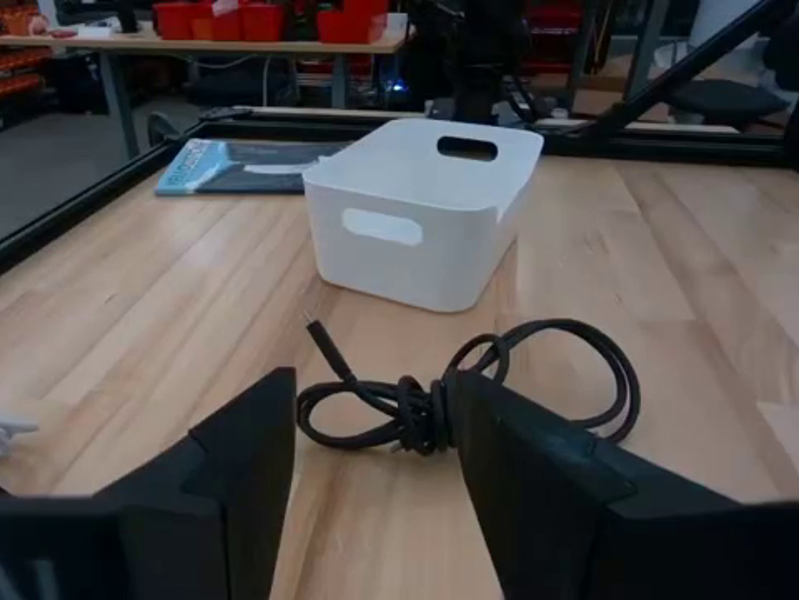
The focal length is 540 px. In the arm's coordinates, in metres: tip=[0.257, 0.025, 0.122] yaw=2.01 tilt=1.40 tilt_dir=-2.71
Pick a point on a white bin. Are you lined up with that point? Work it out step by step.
White bin: pixel (415, 205)
Spot straight below the gripper: below the picture
Offset right in the picture ≈ 0.043 m
Offset up in the picture ≈ 0.253 m
Picture right, in the arm's axes = (cos(yaw), sin(yaw)) = (cos(2.01), sin(2.01)) = (-0.425, 0.905)
Picture up, in the arm's axes = (-sin(yaw), cos(yaw)) = (-0.905, -0.425)
Move = offset right × picture right + offset up × picture up = 0.043 × (-0.425, 0.905) + 0.253 × (-0.905, -0.425) = (-0.247, -0.069) m
New position = tip + move = (0.257, 0.025) + (-0.247, -0.069) = (0.010, -0.044) m
Distance to move = √((-0.247)² + (-0.069)²) = 0.256 m
Lined up (within 0.02 m)? 0.256 ≥ 0.02, so no
